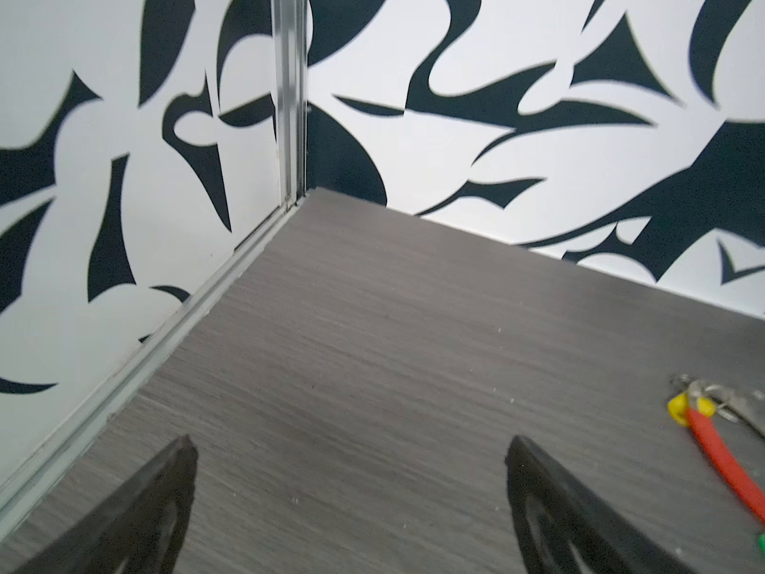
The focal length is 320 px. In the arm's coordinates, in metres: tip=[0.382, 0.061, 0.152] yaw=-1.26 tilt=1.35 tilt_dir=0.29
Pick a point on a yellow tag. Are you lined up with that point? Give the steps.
Yellow tag: pixel (679, 408)
Spot straight below the gripper: (320, 573)
Error right in the image ≈ 0.312 m
Error up in the image ≈ 0.107 m
Image right, in the arm's axes = (cos(yaw), sin(yaw)) = (cos(-1.26), sin(-1.26)) = (0.306, -0.952)
Image up, in the arm's axes = (-sin(yaw), cos(yaw)) = (0.952, 0.306)
Move = error right * image right + error up * image up = 0.312 * (0.306, -0.952) + 0.107 * (0.952, 0.306) = (0.197, -0.264) m
Target = tip + move = (0.382, 0.061) + (0.197, -0.264) = (0.579, -0.203) m
Length of the move = sqrt(0.197^2 + (-0.264)^2) = 0.329 m
Lined up (within 0.02 m)? 0.329 >= 0.02, so no
